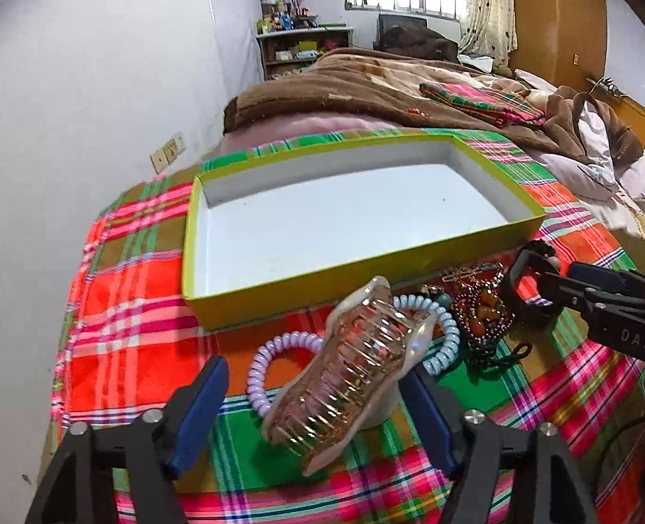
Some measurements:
I need the depth offset of the shelf seen at (303, 44) relative to the spot at pixel (386, 74), please. Measure in mm. Answer: About 1051 mm
Is the yellow-green box seen at (298, 290) set back farther from the camera than the spot at pixel (326, 358)? (yes/no) Answer: Yes
Quick one: depth of the spot at pixel (131, 352)? Measure in mm. Answer: About 144 mm
Which object has the greater depth, the spot at pixel (235, 87) or the spot at pixel (245, 298)? Answer: The spot at pixel (235, 87)
